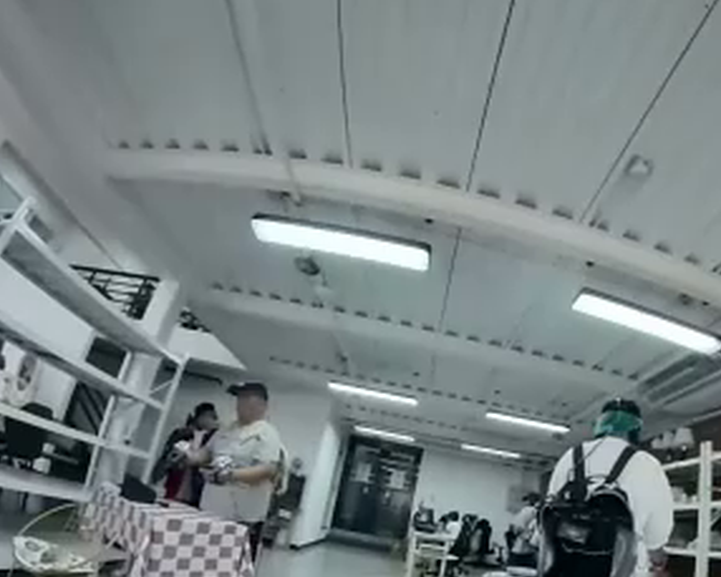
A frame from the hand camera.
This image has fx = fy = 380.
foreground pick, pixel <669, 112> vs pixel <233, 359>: pixel <669, 112>
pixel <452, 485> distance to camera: 484 centimetres
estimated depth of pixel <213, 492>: 231 centimetres
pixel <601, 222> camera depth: 212 centimetres
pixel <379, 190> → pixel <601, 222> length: 138 centimetres
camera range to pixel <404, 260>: 252 centimetres
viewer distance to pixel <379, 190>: 241 centimetres
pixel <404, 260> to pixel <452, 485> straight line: 388 centimetres
